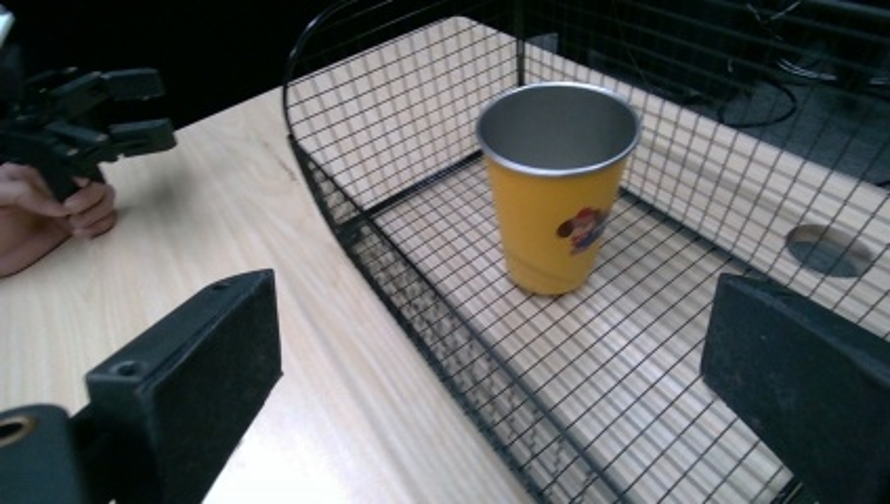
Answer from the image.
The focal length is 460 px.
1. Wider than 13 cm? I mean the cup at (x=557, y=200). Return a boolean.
false
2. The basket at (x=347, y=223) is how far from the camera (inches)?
About 14.6 in from the camera.
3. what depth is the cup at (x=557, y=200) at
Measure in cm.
I'd estimate 23.0 cm.
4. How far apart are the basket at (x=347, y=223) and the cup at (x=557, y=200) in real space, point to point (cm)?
That's roughly 19.6 cm.
